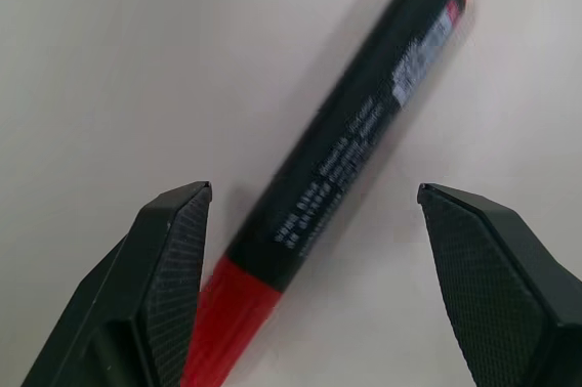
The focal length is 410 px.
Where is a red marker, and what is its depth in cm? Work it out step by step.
Position in the image: (339, 171)
Edge pixels: (284, 160), (343, 199)
Span in the image = √((343 - 284)² + (199 - 160)²) = 71 px
Real span ≈ 1.9 cm
Depth = focal length · real span / span in the image = 410 · 1.9 / 71 = 11.0 cm
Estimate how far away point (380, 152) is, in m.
0.119
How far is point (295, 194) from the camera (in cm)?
10.7
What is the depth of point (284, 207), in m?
0.107
